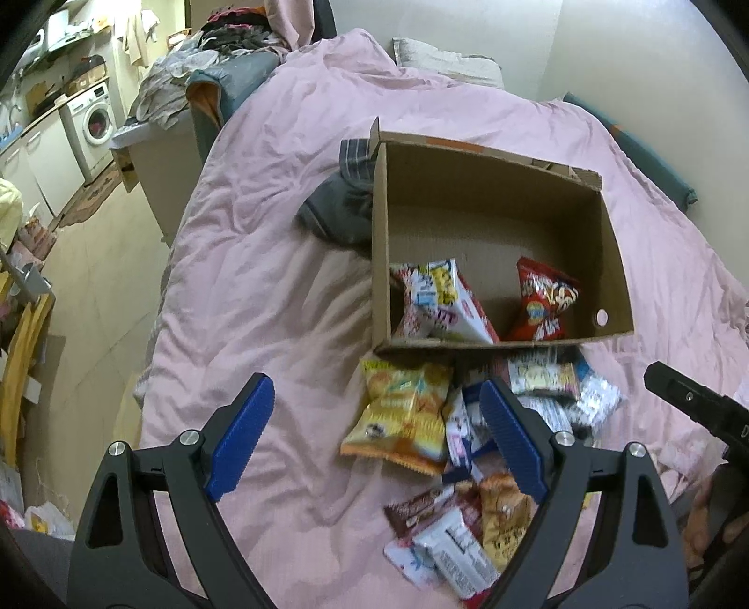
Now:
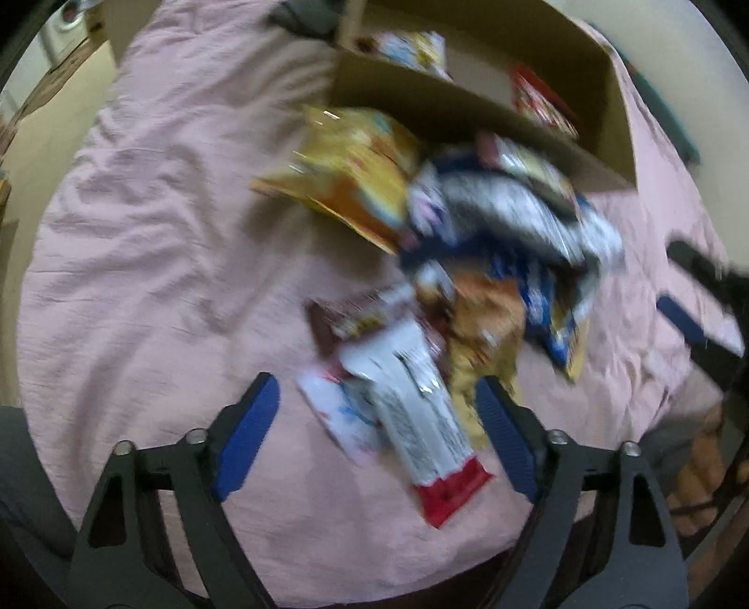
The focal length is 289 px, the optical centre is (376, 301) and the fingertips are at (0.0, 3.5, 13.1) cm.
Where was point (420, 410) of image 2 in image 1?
[461, 559]
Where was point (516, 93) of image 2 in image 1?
[521, 286]
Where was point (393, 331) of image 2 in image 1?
[443, 516]
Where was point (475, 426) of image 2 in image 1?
[500, 559]
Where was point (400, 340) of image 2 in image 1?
[448, 521]
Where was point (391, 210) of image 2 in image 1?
[435, 448]
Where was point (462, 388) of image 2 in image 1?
[491, 540]
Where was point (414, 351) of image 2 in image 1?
[457, 528]
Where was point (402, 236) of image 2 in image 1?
[443, 464]
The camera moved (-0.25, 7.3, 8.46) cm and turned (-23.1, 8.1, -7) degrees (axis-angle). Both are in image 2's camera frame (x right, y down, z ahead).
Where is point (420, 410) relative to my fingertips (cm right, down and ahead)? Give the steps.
In image 1: (461, 559)
Lens distortion: too large to triangulate
Estimated depth ~ 13.2 cm
Right of the camera ~ 2.1 cm
Down from the camera ~ 5.3 cm
From the fingertips = (right, down, depth) - fingertips = (2.1, 5.3, 13.2) - (0.0, 3.5, 13.1) = (2.1, 1.8, 0.1) cm
Between the fingers? maybe
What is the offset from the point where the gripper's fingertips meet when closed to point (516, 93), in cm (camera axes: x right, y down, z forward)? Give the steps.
In image 1: (521, 286)
Lens distortion: too large to triangulate
Estimated depth ~ 17.8 cm
Right of the camera ~ 12.0 cm
Down from the camera ~ -17.8 cm
From the fingertips = (right, down, depth) - fingertips = (12.0, -17.8, 17.8) - (0.0, 3.5, 13.1) = (12.0, -21.3, 4.7) cm
Between the fingers? no
